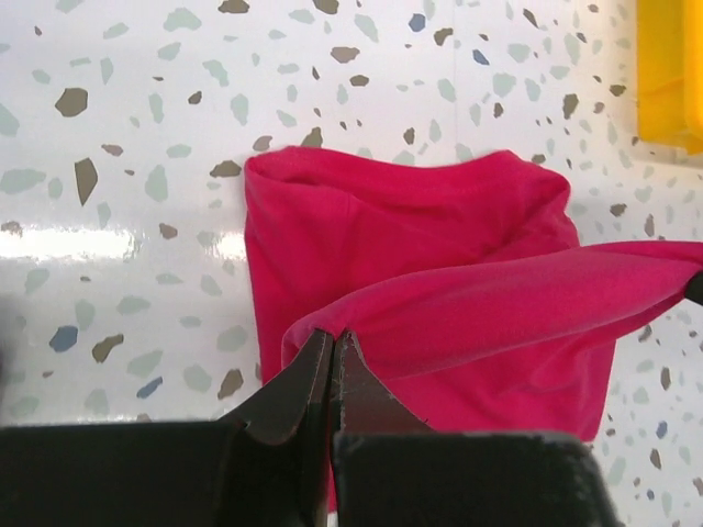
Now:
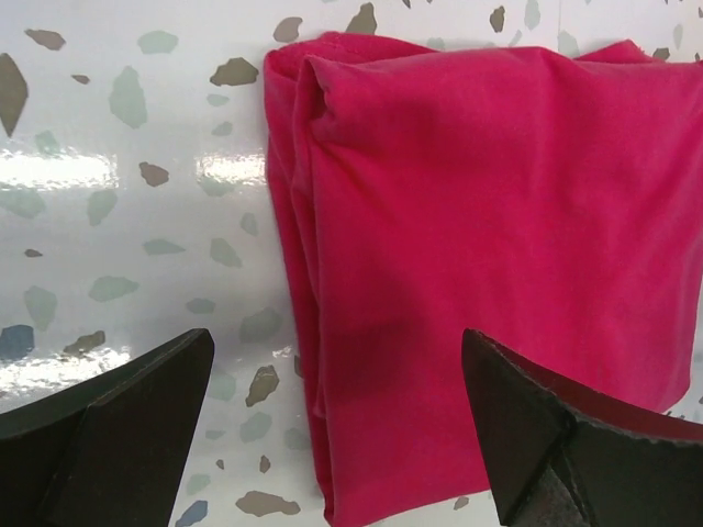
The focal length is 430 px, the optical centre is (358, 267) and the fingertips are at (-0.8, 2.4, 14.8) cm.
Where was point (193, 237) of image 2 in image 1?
[190, 274]
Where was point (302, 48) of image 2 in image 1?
[271, 156]
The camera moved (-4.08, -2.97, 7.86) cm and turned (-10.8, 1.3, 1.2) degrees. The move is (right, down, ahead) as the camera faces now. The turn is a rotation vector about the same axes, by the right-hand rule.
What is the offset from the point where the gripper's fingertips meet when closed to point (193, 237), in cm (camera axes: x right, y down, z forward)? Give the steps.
In image 1: (190, 274)
Lens distortion: small
Corrected for the turn = (190, 274) rotated by (10.8, -1.3, -1.2) degrees = (175, 196)
Shift in y = 196 − 237 = -41 px
Pixels from centre = 196 − 267 = -71 px
Depth = (focal length × move down − pixels from centre × move ahead) / shift = (430 × (-2.97) − (-71) × 7.86) / (-41) = (-1277.1 − (-558.06)) / (-41) = -719.04 / (-41) = 17.5 cm
Right of the camera = (x − centre x) × depth / focal length = (193 − 358) × 17.5 / 430 = -6.7 cm
Down from the camera = (y − centre y) × depth / focal length = (237 − 267) × 17.5 / 430 = -1.2 cm
From the fingertips = (right, down, depth) − fingertips = (-6.7, -1.2, 17.5) − (-0.8, 2.4, 14.8) = (-5.9, -3.6, 2.7) cm
Is that point where the fingertips would close? no
